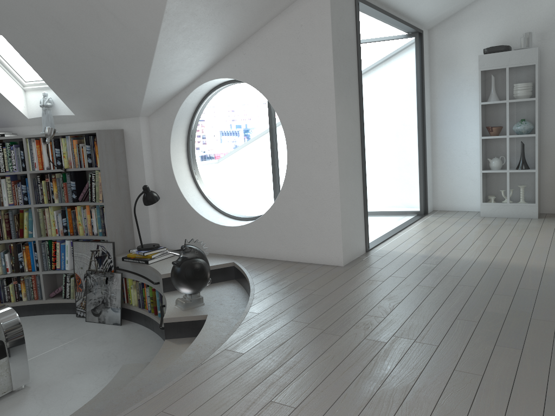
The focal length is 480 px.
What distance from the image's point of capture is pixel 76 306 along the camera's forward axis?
17.6ft

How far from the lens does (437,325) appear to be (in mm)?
2850

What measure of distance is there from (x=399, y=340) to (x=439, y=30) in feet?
16.3

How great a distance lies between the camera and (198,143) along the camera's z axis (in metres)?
34.6

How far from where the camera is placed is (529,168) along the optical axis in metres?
25.3

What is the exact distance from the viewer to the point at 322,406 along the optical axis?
209 centimetres

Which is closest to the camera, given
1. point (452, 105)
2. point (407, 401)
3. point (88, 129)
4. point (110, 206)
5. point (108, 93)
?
point (407, 401)

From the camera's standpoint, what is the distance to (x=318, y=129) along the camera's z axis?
418 centimetres

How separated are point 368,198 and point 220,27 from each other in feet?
81.2

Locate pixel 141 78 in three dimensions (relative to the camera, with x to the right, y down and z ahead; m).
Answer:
(-1.25, -1.06, 4.40)

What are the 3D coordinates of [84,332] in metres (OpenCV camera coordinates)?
(-1.98, 1.42, 4.93)

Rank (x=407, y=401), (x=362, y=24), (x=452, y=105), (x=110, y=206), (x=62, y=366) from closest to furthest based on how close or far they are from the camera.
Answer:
(x=407, y=401) → (x=62, y=366) → (x=110, y=206) → (x=452, y=105) → (x=362, y=24)

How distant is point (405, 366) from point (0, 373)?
10.1 ft

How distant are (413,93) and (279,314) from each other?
26.1 m

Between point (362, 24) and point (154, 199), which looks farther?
point (362, 24)

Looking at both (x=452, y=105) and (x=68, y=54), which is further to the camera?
(x=452, y=105)

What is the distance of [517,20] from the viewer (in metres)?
5.89

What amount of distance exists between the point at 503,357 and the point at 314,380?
966 mm

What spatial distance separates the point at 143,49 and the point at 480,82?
4.05m

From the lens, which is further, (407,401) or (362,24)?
(362,24)

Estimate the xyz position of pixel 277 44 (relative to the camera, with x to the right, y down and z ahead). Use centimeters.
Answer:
(0, -133, 428)

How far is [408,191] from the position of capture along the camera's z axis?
90.7 feet

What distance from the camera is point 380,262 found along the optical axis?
428 cm
